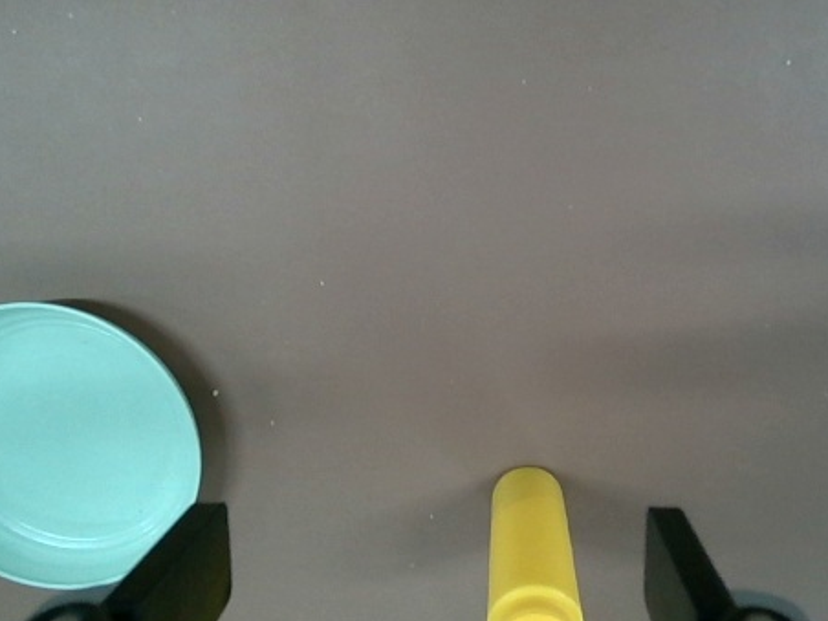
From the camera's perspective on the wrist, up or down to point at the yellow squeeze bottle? Down.
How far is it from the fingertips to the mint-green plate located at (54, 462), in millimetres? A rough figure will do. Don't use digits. Four hundred thirty-four millimetres.
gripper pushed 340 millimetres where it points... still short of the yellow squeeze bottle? No.
